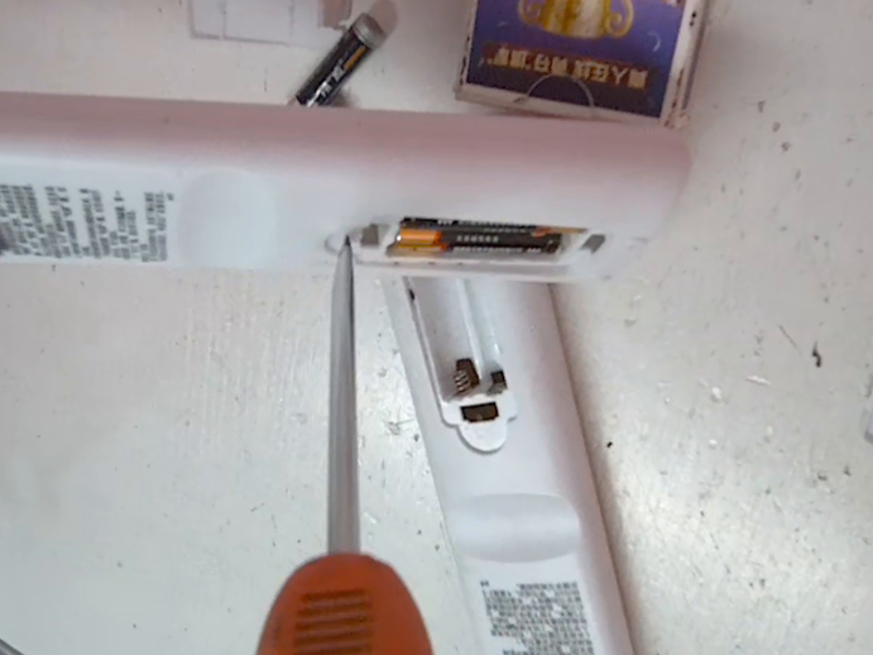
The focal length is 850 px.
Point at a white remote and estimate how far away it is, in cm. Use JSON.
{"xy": [479, 331], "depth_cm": 25.2}
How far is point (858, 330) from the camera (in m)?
0.218
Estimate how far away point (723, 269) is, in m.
0.231
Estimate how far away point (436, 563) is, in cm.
30.3
